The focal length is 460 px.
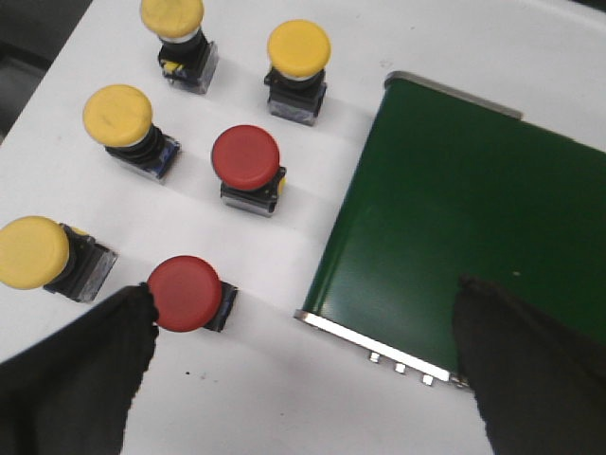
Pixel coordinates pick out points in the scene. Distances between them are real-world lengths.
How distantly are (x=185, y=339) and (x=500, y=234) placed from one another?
202 mm

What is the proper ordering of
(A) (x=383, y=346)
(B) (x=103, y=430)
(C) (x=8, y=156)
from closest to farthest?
(B) (x=103, y=430), (A) (x=383, y=346), (C) (x=8, y=156)

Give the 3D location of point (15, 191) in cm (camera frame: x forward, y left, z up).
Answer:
(32.2, 19.8, 1.0)

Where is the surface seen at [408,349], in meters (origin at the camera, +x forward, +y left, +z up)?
(0.237, -0.053, -0.072)

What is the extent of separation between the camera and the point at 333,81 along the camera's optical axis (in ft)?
1.16

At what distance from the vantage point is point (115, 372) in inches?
3.49

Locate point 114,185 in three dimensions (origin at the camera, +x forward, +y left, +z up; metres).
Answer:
(0.326, 0.133, 0.015)

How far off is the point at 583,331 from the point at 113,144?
0.27 m

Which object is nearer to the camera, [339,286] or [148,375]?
[339,286]

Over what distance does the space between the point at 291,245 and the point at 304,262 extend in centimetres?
1.5

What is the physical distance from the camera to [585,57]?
1.208 ft

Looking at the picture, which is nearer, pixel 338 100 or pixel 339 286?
pixel 339 286

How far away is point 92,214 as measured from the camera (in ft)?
1.05

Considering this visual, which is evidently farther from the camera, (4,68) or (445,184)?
(4,68)

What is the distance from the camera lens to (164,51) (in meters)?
0.31

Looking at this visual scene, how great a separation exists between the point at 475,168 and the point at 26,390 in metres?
0.25

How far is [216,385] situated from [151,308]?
207mm

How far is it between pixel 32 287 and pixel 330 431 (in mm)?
189

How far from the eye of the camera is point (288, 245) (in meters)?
0.32

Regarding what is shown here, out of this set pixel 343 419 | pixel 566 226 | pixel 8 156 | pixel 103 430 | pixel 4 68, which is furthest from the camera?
pixel 4 68

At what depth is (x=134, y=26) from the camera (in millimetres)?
362

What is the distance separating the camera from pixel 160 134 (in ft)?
0.98

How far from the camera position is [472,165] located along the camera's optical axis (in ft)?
0.87
